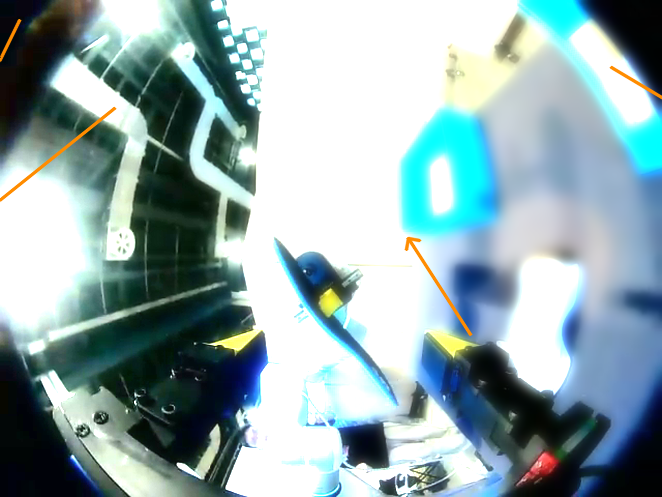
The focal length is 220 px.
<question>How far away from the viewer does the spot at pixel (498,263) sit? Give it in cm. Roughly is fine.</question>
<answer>approximately 44 cm</answer>
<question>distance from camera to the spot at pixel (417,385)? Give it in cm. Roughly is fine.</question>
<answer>approximately 217 cm</answer>
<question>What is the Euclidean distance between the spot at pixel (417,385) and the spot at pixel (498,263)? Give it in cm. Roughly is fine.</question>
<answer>approximately 236 cm</answer>
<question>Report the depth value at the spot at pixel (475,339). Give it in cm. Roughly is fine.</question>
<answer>approximately 50 cm</answer>
